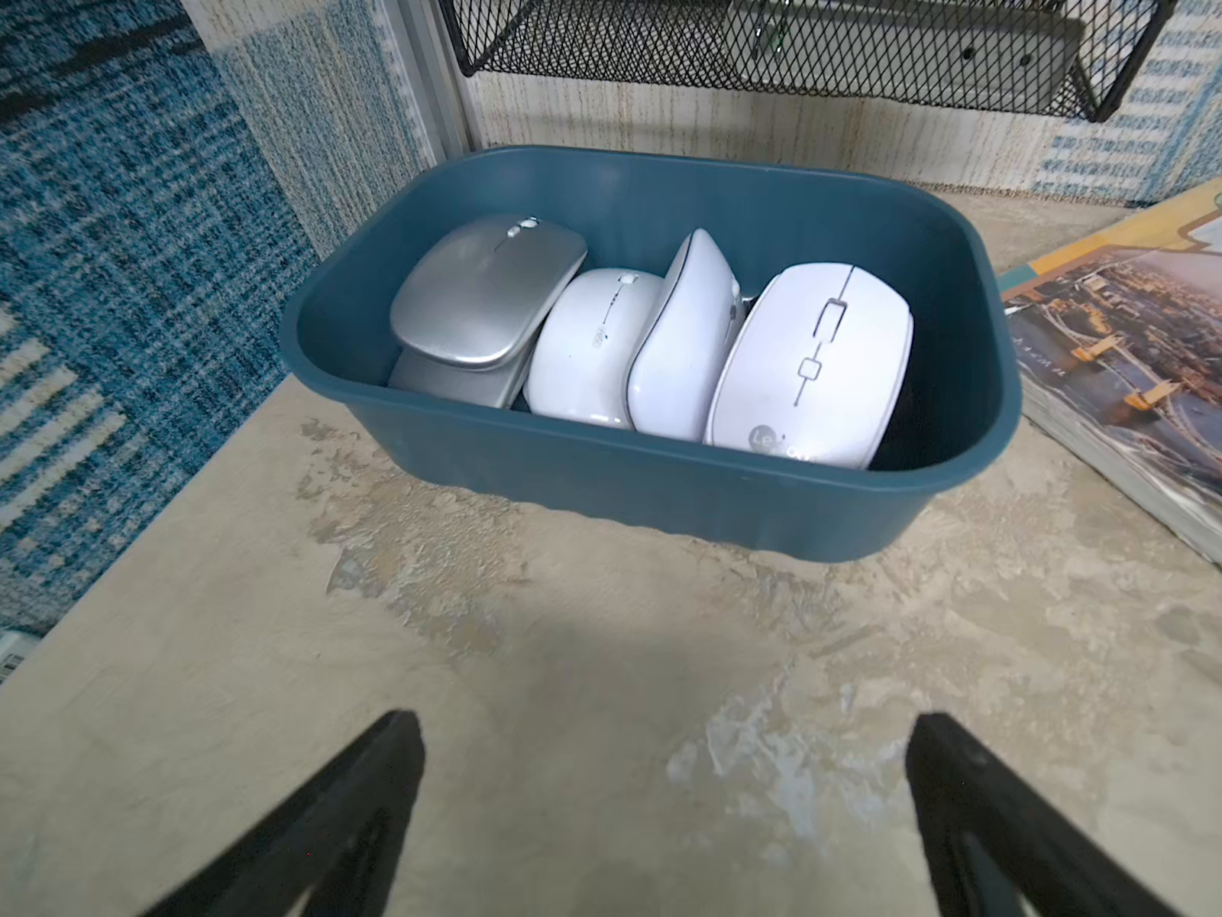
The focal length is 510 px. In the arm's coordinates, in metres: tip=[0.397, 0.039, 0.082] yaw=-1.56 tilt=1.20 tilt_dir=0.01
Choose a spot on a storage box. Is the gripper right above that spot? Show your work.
Storage box: pixel (779, 215)
Going straight down, the gripper lands at: (673, 802)
Offset right in the image ≈ 0.051 m
Offset up in the image ≈ 0.210 m
Image right, in the arm's axes = (cos(yaw), sin(yaw)) = (cos(-1.56), sin(-1.56)) = (0.011, -1.000)
Image up, in the arm's axes = (-sin(yaw), cos(yaw)) = (1.000, 0.011)
Move = offset right × image right + offset up × image up = 0.051 × (0.011, -1.000) + 0.210 × (1.000, 0.011) = (0.211, -0.049) m
Goal = tip + move = (0.397, 0.039) + (0.211, -0.049) = (0.608, -0.010) m
Distance to move = √(0.211² + (-0.049)²) = 0.217 m
Lined up (within 0.02 m)? 0.217 ≥ 0.02, so no
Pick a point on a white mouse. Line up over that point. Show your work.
White mouse: pixel (819, 358)
Going straight down, the gripper lands at: (673, 802)
Offset right in the image ≈ 0.049 m
Offset up in the image ≈ 0.108 m
Image right, in the arm's axes = (cos(yaw), sin(yaw)) = (cos(-1.56), sin(-1.56)) = (0.011, -1.000)
Image up, in the arm's axes = (-sin(yaw), cos(yaw)) = (1.000, 0.011)
Move = offset right × image right + offset up × image up = 0.049 × (0.011, -1.000) + 0.108 × (1.000, 0.011) = (0.109, -0.048) m
Goal = tip + move = (0.397, 0.039) + (0.109, -0.048) = (0.506, -0.009) m
Distance to move = √(0.109² + (-0.048)²) = 0.119 m
Lined up already (within 0.02 m)? 0.119 ≥ 0.02, so no
